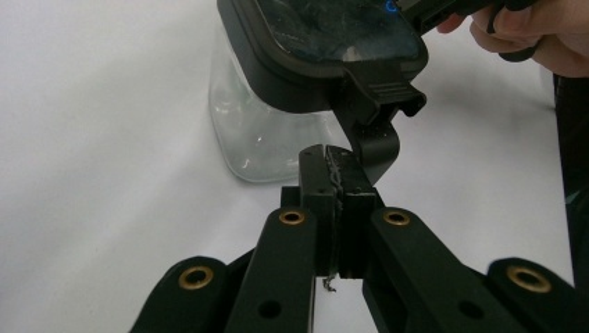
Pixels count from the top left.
### Relative to the camera, is the surface at x=574, y=61 farther off than the surface at x=186, y=185? True or false?
True

### Is the camera closer to the surface at x=332, y=140 than to the surface at x=468, y=111? True or false?
True

### Is it the surface at x=229, y=222 or the surface at x=370, y=64 that's closer to the camera?
The surface at x=370, y=64 sits closer.

